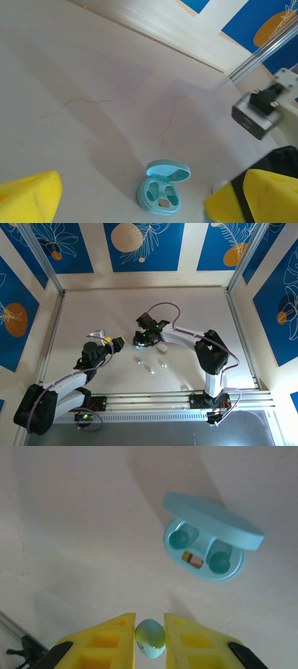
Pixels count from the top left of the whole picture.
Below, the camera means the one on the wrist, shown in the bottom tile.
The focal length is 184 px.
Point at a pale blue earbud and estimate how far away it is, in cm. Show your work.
Pixel: (150, 639)
Edge pixels: (138, 625), (163, 650)
Size in pixels = √((163 − 138)² + (650 − 625)²) = 35 px
Actual size ≈ 1.8 cm
Distance = focal length × actual size / size in pixels = 184 × 1.8 / 35 = 9.5 cm
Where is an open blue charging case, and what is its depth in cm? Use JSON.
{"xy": [205, 541], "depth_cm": 12.5}
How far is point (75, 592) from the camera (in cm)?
25.5
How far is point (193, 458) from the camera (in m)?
0.13
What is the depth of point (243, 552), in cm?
11.4
